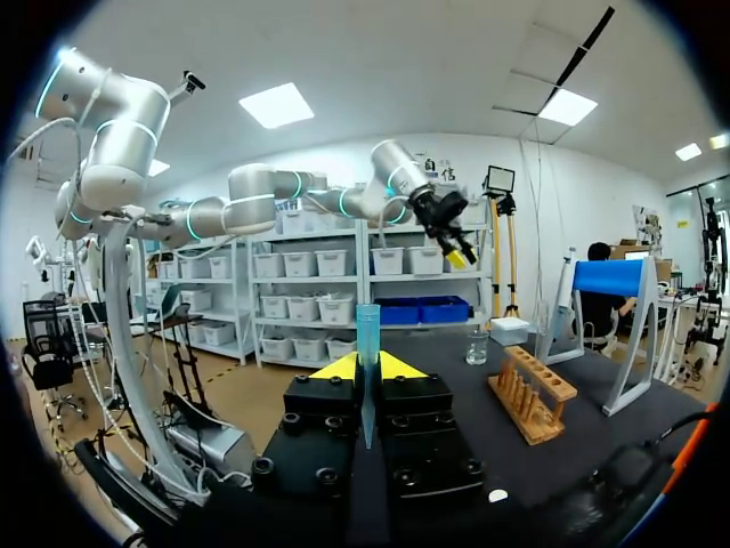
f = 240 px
Is pixel <481, 218> farther from the camera than pixel <502, 289>, or is it the other way around? pixel <502, 289>
Give the depth of pixel <224, 408> relative to the camera. Give it in metres. around 1.35 m
I want the one farther from the camera, pixel <227, 123> or pixel <469, 339>. pixel <227, 123>
What is the distance between the camera and pixel <316, 295> (metres)? around 2.22 m
From this vantage point, how far off is pixel <204, 383> (metres)? around 1.68 m
